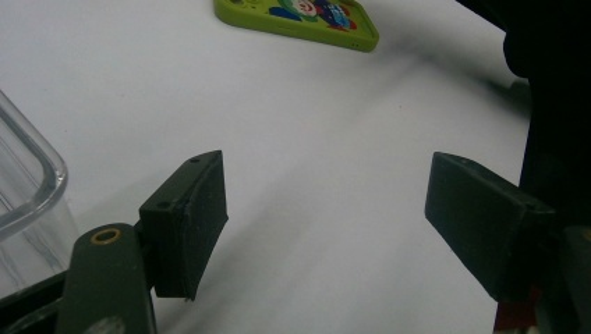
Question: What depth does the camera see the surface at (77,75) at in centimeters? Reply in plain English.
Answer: In camera coordinates, the surface at (77,75) has a depth of 16.3 centimetres.

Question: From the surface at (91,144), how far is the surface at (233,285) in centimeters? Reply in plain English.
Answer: In the real scene, the surface at (91,144) and the surface at (233,285) are separated by 9.5 centimetres, point to point.

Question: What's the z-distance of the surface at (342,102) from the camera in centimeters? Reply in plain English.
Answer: From the viewpoint of this photo, the surface at (342,102) is 22.9 centimetres away.

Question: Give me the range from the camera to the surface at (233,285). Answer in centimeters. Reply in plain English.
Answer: The surface at (233,285) appears at a camera distance of 12.8 centimetres.

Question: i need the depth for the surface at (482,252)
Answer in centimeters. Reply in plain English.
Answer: From where the picture was taken, the surface at (482,252) is about 7.9 centimetres away.

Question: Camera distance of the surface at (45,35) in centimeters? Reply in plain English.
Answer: The camera sees the surface at (45,35) at a depth of 17.2 centimetres.

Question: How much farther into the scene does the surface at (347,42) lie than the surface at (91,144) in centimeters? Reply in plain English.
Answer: Taking the surface at (91,144) as the reference, the surface at (347,42) is farther away by 13.1 centimetres.

